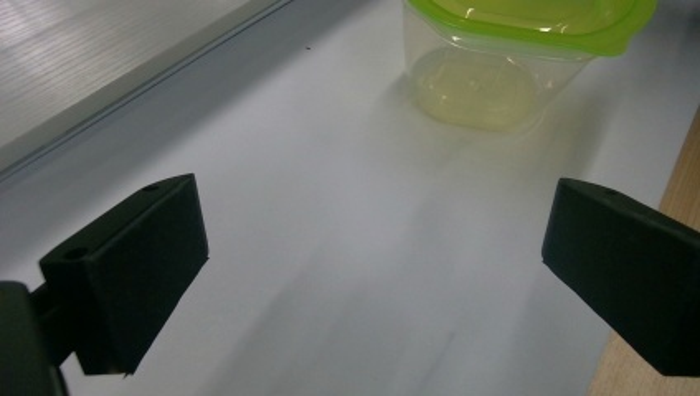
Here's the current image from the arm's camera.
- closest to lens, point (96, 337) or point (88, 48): point (96, 337)
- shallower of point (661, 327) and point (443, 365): point (661, 327)
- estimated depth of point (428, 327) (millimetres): 130
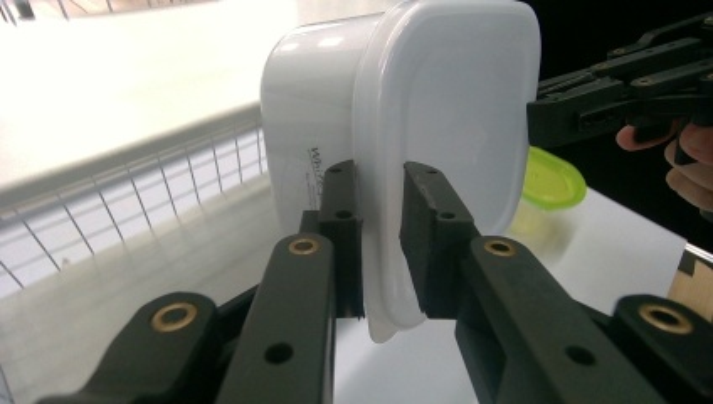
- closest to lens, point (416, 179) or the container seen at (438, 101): point (416, 179)
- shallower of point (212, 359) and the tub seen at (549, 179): point (212, 359)
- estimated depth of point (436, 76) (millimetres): 142
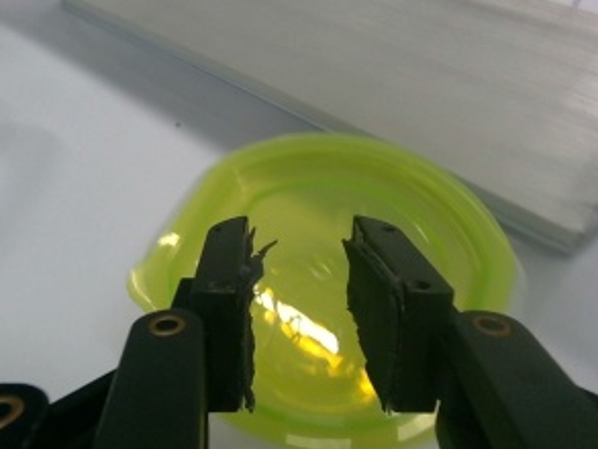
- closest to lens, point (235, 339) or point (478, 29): point (235, 339)
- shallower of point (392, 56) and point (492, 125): point (492, 125)
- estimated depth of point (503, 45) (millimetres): 257
